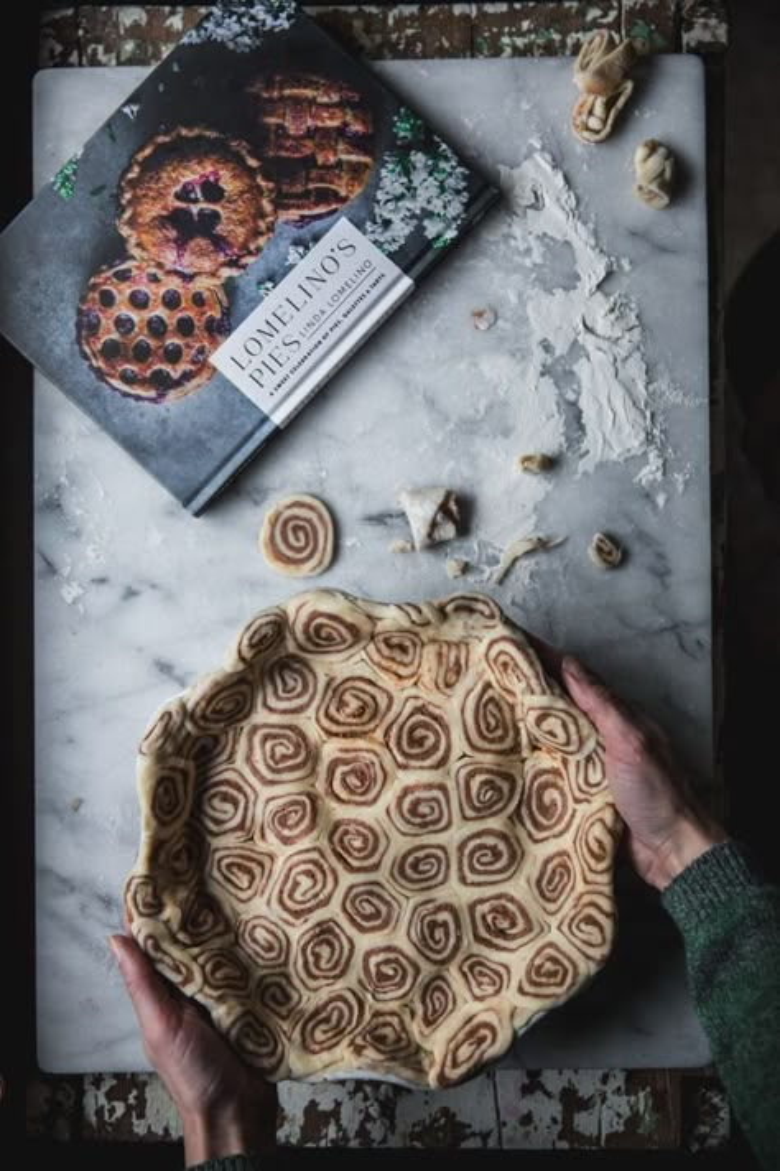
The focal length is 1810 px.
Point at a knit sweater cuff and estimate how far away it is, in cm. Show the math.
Position in the image: (710, 885)
Opposite edges: (670, 914), (747, 857)
Size in pixels = √((747 - 670)² + (914 - 857)²) = 96 px
True size ≈ 5.8 cm
Distance from the camera = focal length × true size / size in pixels = 1810 × 5.8 / 96 = 109.4 cm
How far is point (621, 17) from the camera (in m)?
1.167
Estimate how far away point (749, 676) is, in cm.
138.8
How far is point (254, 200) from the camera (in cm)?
114.5
